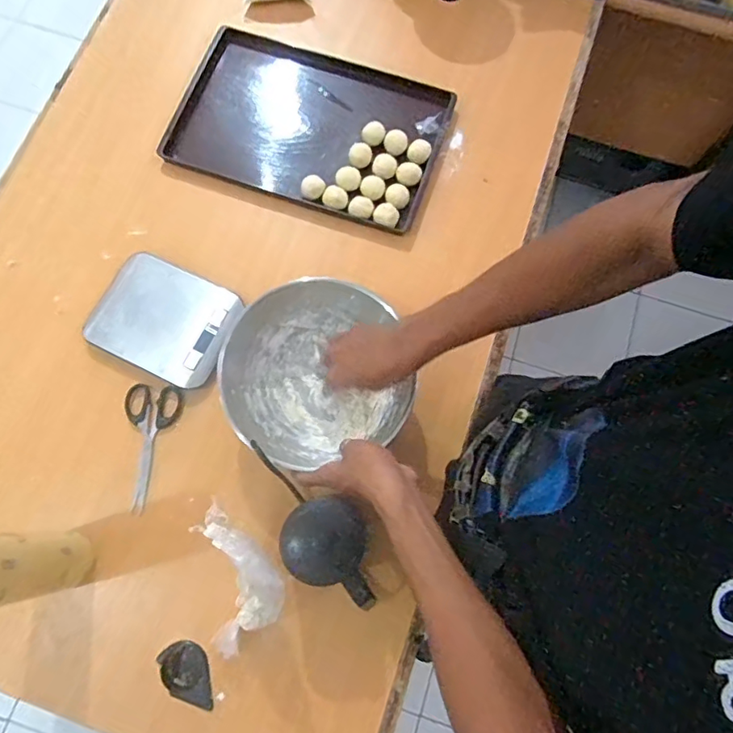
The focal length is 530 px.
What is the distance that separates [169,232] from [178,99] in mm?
198

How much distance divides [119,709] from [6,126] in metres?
1.69

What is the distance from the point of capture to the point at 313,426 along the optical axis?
2.154 feet

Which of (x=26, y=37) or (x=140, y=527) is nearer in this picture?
(x=140, y=527)

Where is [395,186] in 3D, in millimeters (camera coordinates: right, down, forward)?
(40, -245, 727)

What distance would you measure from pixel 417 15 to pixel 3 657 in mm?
1000

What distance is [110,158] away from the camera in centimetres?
75.5

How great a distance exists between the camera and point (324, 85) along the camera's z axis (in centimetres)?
77.3

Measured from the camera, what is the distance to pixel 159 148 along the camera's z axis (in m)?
0.74

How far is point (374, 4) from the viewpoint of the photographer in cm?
81.6

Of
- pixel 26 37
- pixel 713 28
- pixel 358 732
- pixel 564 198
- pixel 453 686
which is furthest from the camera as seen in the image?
pixel 26 37

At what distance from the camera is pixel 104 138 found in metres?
0.76

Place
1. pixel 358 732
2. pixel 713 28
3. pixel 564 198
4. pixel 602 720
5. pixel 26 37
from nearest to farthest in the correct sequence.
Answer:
pixel 602 720, pixel 358 732, pixel 564 198, pixel 713 28, pixel 26 37

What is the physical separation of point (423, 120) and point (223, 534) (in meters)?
0.61

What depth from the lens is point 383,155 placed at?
736 mm

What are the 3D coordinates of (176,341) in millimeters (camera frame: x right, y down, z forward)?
(-242, -31, 674)

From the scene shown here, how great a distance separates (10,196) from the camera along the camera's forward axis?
0.73 meters

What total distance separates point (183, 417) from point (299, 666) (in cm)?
31.8

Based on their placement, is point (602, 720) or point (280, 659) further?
point (280, 659)

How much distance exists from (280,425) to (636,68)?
888mm

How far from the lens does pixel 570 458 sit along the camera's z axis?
15.51 inches

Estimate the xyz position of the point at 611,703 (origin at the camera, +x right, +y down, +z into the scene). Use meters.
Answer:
(0.154, 0.213, 0.340)

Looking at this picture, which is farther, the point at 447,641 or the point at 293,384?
the point at 293,384
